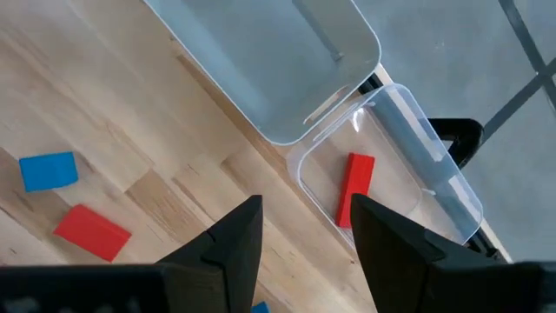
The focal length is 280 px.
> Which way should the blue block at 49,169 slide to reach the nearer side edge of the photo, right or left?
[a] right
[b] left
b
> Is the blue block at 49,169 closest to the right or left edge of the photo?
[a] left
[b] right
a
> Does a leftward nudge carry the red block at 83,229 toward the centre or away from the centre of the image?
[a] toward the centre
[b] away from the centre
b
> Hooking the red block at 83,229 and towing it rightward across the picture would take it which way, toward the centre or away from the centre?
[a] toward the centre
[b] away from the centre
a
